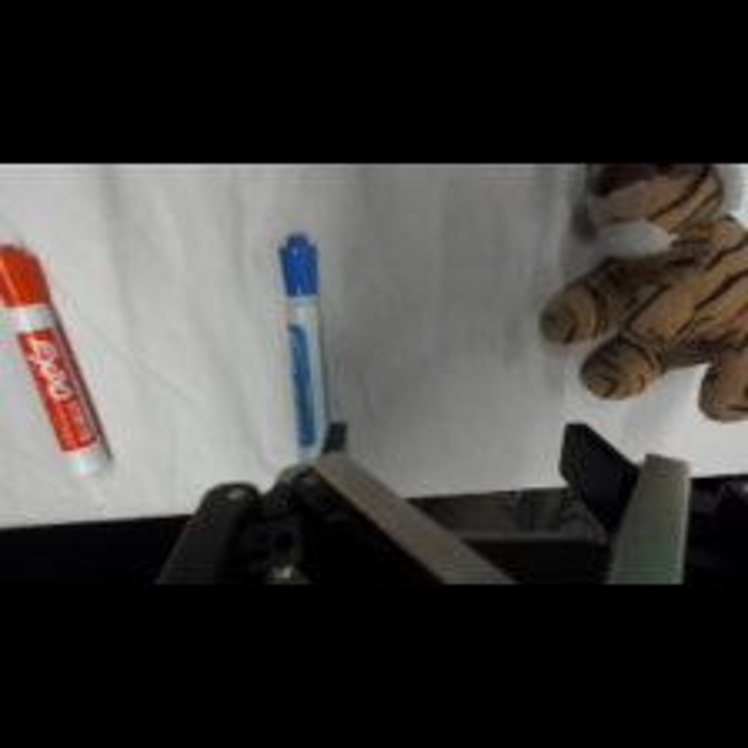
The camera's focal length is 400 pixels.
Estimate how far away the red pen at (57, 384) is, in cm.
20.5
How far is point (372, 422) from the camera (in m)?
0.244
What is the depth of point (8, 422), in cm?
22.7
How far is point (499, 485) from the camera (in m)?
0.265
